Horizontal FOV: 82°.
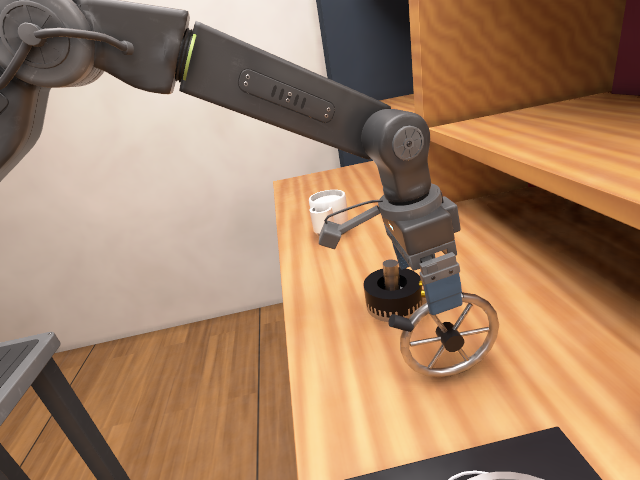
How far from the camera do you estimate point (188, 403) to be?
5.039 ft

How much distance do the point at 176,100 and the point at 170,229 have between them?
23.73 inches

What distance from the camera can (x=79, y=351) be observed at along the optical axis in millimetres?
1988

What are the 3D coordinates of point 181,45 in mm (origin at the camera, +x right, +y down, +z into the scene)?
(-122, -172, 328)

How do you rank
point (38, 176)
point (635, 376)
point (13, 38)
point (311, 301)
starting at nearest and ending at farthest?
point (13, 38)
point (635, 376)
point (311, 301)
point (38, 176)

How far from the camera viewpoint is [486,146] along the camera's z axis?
2.229 ft

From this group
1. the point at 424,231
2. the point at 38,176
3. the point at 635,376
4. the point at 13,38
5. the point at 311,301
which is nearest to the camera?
the point at 13,38

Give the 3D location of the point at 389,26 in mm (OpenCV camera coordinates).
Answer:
(269, -825, 1432)

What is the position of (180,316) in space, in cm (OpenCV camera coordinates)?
(-76.1, 41.7, 202.3)

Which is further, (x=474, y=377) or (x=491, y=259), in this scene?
(x=491, y=259)

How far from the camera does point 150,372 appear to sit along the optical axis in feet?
5.72

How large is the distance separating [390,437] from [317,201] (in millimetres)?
631

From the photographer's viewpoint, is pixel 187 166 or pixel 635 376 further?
pixel 187 166

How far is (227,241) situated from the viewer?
73.99 inches

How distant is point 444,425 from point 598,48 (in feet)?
3.23

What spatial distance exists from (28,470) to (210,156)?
1.41 m

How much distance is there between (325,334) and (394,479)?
26.8cm

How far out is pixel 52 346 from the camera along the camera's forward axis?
48.3 centimetres

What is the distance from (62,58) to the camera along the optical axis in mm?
296

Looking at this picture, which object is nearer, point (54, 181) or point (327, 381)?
point (327, 381)

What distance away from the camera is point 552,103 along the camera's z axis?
0.92 m

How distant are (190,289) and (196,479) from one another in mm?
944

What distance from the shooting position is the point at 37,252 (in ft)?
5.81
